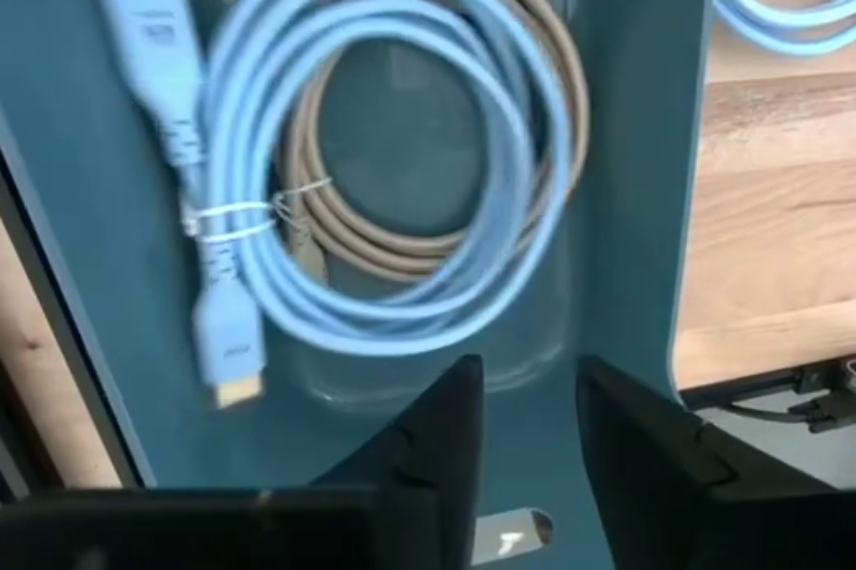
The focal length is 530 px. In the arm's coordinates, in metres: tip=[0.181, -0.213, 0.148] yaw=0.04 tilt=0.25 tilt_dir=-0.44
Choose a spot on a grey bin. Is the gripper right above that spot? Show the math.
Grey bin: pixel (91, 178)
Where the gripper would land: (422, 170)
Gap right in the picture ≈ -0.105 m
Gap up in the picture ≈ 0.025 m
Picture right, in the arm's axes = (cos(yaw), sin(yaw)) = (cos(0.04), sin(0.04)) = (0.999, 0.040)
Picture up, in the arm's axes = (-sin(yaw), cos(yaw)) = (-0.040, 0.999)
Move = gap right × picture right + gap up × picture up = -0.105 × (0.999, 0.040) + 0.025 × (-0.040, 0.999) = (-0.106, 0.021) m
New position = tip + move = (0.181, -0.213) + (-0.106, 0.021) = (0.075, -0.192) m
Distance to move = √((-0.106)² + 0.021²) = 0.108 m
Lined up (within 0.02 m)? 0.108 ≥ 0.02, so no
